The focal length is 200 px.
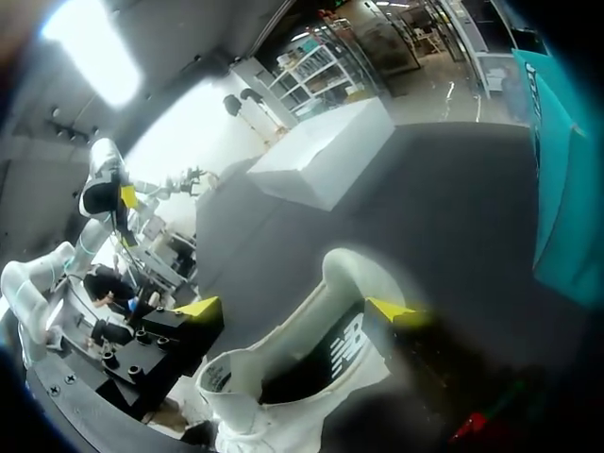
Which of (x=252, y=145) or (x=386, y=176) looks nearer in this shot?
(x=386, y=176)

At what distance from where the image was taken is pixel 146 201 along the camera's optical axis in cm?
126.9

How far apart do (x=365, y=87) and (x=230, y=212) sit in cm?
315.2

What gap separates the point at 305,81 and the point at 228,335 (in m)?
4.20

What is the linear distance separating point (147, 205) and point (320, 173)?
1552mm

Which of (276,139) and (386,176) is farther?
(276,139)

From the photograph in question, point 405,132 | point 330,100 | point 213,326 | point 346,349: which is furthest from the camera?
point 330,100

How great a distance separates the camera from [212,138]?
3.86 meters

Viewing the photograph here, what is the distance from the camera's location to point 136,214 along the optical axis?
1.31 metres

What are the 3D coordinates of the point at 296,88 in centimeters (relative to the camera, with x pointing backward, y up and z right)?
(-380.7, 326.6, 2.7)

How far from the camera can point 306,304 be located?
159 millimetres

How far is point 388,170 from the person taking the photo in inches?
13.02

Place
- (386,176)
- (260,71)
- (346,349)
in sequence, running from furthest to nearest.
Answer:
1. (260,71)
2. (386,176)
3. (346,349)

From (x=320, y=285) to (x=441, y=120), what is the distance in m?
2.40

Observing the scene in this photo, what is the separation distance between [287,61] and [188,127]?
2.50m

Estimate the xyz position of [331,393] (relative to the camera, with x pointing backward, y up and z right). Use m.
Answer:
(-0.091, -0.102, 0.022)

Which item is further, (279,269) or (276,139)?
(276,139)

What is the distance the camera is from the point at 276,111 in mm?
4414

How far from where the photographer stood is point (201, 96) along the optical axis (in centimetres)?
342.9

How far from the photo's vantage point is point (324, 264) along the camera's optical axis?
0.468 feet

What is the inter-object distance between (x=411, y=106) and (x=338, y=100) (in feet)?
5.41

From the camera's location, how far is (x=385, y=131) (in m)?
0.39

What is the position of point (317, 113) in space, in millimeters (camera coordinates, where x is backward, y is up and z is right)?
(-3228, 2119, 404)
